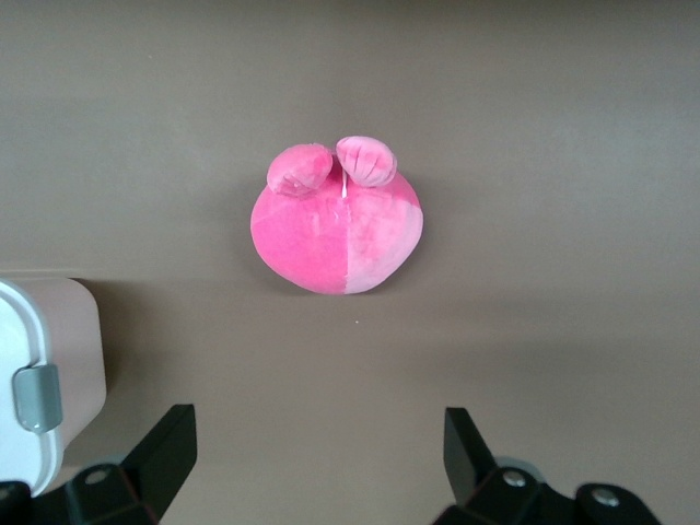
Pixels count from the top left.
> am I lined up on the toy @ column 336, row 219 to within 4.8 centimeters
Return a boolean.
False
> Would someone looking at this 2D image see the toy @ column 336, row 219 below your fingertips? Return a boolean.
False.
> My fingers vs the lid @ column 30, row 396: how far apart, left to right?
Left by 29.4 centimeters.
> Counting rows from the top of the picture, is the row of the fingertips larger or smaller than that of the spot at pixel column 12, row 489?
Smaller.
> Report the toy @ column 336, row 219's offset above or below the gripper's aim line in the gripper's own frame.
Up by 7.4 centimeters.
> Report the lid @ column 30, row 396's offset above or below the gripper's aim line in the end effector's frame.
Down by 9.3 centimeters.
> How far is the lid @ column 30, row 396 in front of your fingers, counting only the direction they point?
Approximately 22.9 centimeters.
